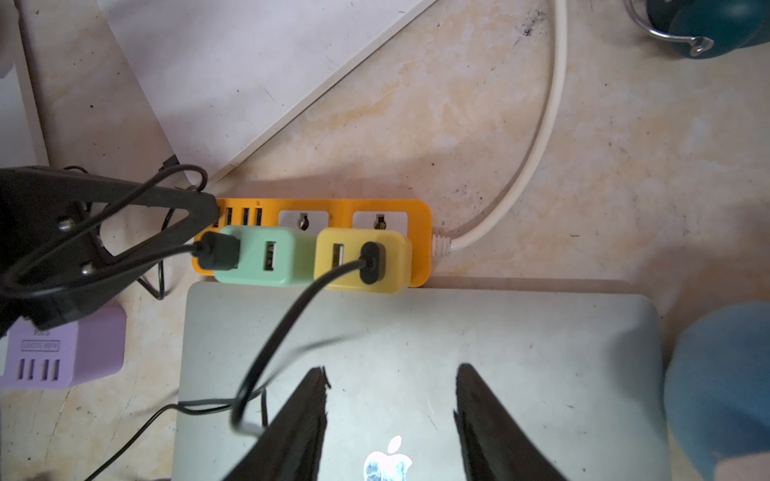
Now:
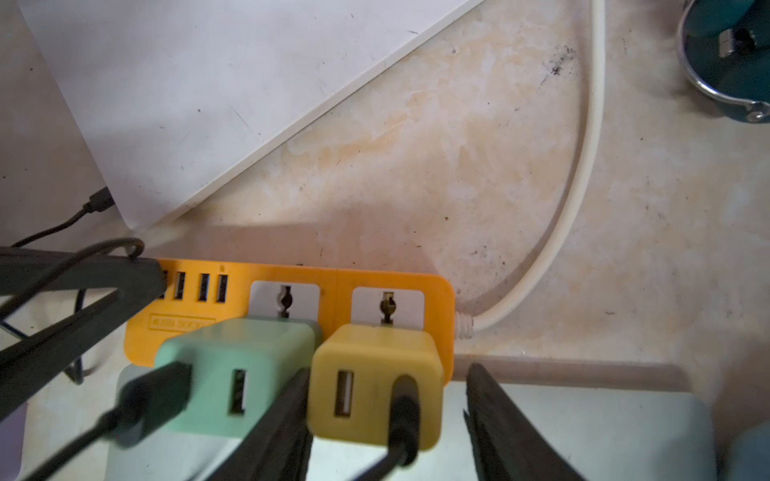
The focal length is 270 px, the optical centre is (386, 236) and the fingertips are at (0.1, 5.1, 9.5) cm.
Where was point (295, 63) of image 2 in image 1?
[308, 47]
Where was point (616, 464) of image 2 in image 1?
[571, 351]
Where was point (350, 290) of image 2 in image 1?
[351, 214]
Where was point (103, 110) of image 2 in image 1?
[169, 97]
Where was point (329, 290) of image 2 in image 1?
[335, 214]
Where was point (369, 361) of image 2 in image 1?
[354, 237]
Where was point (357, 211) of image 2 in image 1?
[360, 163]
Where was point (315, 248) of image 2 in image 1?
[328, 193]
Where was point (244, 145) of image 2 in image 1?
[271, 115]
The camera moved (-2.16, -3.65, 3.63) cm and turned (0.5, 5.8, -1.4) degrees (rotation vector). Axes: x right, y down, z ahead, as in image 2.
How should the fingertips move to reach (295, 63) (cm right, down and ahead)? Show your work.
In image 1: (308, 47)
Lens distortion: small, but non-square pixels can throw off triangulation
Estimated depth: about 16.5 cm
Right of the camera: about -5.6 cm
Down from the camera: about -9.9 cm
From the fingertips = (right, down, depth) - fingertips = (-5.6, -9.9, 16.5) - (0.1, 5.1, 9.5) = (-5.7, -15.0, 7.0) cm
Between the fingers? no
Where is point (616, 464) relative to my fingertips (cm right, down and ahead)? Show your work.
In image 1: (571, 351)
Lens distortion: small
Corrected for the turn = (571, 351) rotated by (-0.5, -5.8, 1.4) degrees = (531, 351)
Shift in y = 351 - 464 = -113 px
Pixels from centre = 351 - 236 = 115 px
Depth = (focal length * move down - pixels from centre * move ahead) / shift = (270 * (-3.65) - 115 * 3.63) / (-113) = (-985.5 - 417.45) / (-113) = -1402.95 / (-113) = 12.4 cm
Right of the camera: about 10.6 cm
Down from the camera: about 9.8 cm
From the fingertips = (right, down, depth) - fingertips = (10.6, 9.8, 12.4) - (0.1, 5.1, 9.5) = (10.5, 4.7, 2.9) cm
Between the fingers? no
